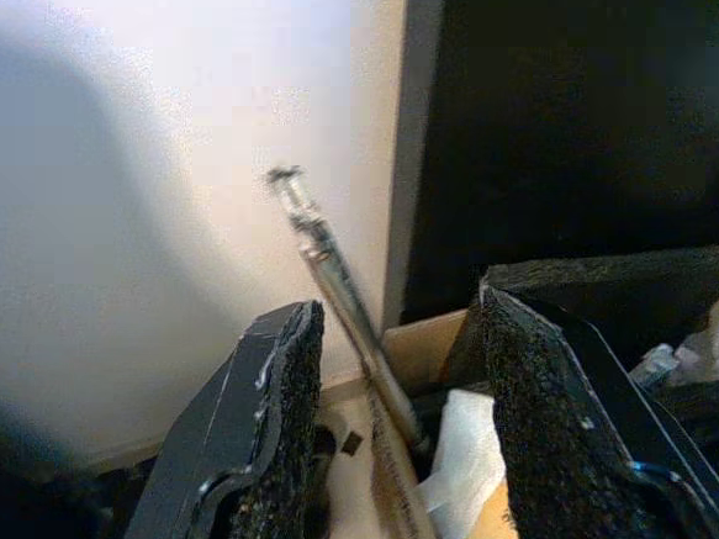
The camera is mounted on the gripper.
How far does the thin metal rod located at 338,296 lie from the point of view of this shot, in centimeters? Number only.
26.1
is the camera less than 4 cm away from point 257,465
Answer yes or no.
No
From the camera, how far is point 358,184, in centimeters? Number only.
40.2
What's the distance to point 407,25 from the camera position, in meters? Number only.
0.226
